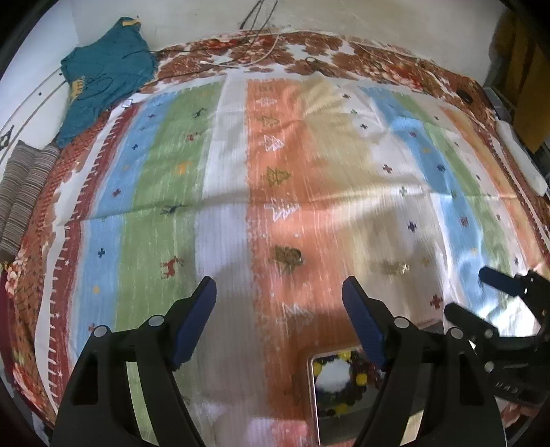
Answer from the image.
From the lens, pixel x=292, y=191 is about 28.5 centimeters away.
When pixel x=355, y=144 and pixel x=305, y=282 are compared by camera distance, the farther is pixel x=355, y=144.
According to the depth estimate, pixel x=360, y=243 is 25.6 centimeters from the camera.
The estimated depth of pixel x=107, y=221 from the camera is 25.0 centimeters.
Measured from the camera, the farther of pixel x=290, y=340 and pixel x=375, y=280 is pixel x=375, y=280.
